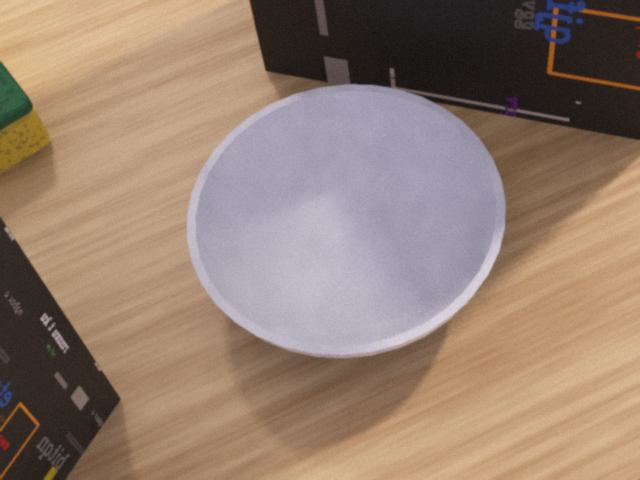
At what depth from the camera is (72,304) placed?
40.0cm

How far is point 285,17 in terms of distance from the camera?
0.413 meters

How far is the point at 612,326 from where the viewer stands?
0.372 meters

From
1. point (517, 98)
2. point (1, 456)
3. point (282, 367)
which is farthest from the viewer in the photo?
point (517, 98)

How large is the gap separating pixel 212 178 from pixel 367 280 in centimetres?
6.5

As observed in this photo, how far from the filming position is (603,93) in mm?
393

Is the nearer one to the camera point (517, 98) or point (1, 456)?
point (1, 456)

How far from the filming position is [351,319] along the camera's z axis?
0.380 metres

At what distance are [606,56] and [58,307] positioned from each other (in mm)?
199

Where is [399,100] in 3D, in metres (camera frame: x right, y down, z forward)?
(0.028, -0.050, 0.394)

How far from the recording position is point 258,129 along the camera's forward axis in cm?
39.7

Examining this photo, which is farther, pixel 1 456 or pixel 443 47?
pixel 443 47

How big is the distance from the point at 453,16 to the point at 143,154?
132mm

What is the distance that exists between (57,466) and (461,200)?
0.533 feet

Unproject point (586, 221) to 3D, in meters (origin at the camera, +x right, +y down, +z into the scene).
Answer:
(0.095, -0.007, 0.394)

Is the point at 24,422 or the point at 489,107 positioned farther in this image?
the point at 489,107

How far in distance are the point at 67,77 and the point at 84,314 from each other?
11.3cm

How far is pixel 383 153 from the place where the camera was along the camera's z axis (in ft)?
1.332

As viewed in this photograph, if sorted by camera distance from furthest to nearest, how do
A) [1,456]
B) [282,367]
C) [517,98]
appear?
[517,98]
[282,367]
[1,456]

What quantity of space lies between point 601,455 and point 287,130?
0.514 ft

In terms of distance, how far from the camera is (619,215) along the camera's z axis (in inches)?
15.52

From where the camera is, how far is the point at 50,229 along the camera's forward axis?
418 millimetres

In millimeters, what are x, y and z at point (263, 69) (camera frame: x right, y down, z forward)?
(-23, -69, 448)
